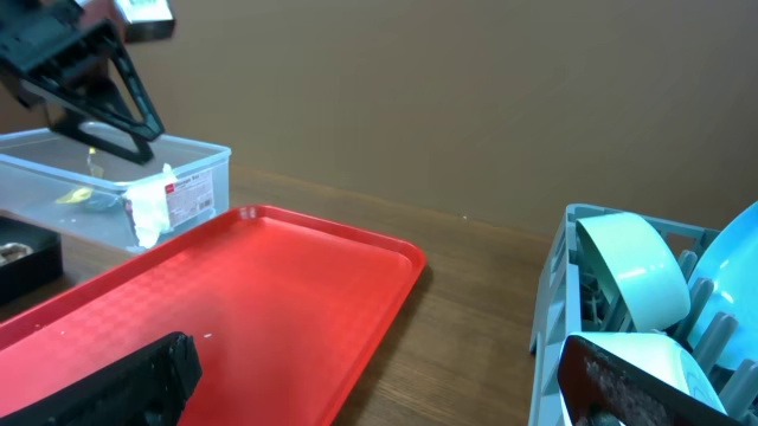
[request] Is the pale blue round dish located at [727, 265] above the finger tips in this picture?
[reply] Yes.
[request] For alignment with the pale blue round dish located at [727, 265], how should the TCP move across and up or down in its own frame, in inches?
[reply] Move the gripper 12.9 inches to the right and 4.8 inches down.
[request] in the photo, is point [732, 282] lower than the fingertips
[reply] No.
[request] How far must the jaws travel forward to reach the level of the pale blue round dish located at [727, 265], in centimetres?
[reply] 23.3 centimetres forward.
